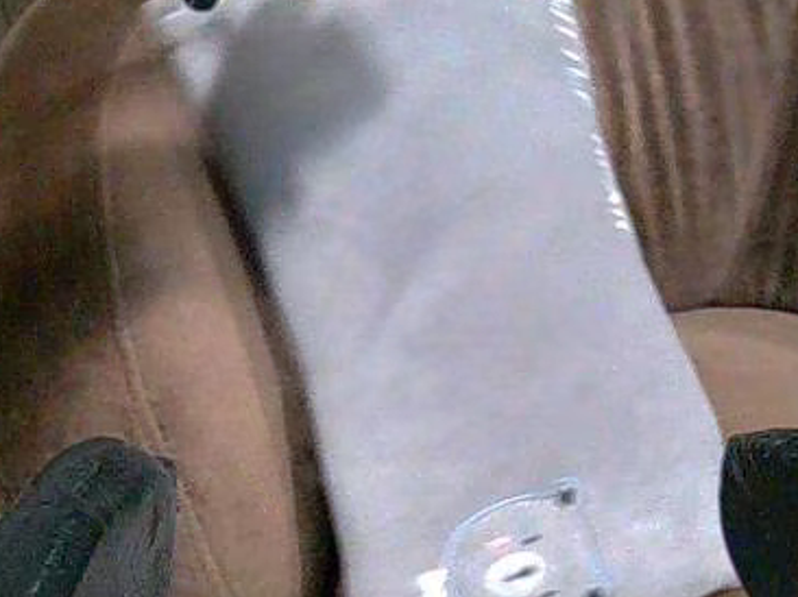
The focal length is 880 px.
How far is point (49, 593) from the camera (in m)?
0.068
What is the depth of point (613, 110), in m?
0.634
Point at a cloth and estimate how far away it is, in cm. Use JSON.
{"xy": [520, 439], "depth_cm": 48.7}
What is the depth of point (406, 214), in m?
0.488
